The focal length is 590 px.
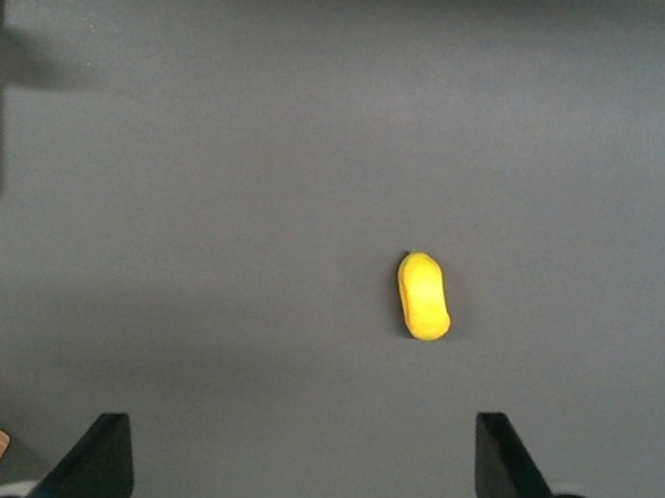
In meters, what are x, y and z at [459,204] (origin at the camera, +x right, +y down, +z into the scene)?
(0.128, -0.046, 0.591)

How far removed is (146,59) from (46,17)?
0.341 feet

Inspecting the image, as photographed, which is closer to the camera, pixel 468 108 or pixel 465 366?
pixel 468 108

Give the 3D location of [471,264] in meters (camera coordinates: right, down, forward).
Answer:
(0.142, 0.016, 0.601)

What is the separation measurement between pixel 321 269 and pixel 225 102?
192 millimetres

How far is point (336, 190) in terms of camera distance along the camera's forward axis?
0.586 m

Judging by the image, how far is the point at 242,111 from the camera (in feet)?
1.876

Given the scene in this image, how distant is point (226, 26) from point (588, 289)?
452 millimetres

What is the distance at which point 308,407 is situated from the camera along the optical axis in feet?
2.045

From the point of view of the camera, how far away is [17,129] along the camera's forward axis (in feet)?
1.875

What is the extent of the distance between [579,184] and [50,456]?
2.040ft

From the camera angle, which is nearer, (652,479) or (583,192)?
(583,192)

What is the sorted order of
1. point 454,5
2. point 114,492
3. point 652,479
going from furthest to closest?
point 652,479 → point 454,5 → point 114,492

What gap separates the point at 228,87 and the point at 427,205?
0.230 m

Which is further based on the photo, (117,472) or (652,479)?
(652,479)

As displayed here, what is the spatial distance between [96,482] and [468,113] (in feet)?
1.716

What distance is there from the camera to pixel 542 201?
59.2cm

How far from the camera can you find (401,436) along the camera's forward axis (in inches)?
24.83

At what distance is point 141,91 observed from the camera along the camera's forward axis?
0.567m

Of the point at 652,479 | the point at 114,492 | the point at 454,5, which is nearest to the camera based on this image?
the point at 114,492

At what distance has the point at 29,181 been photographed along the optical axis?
0.580 metres

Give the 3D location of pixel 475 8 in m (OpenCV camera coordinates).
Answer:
(0.140, -0.235, 0.559)

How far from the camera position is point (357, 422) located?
2.058 ft
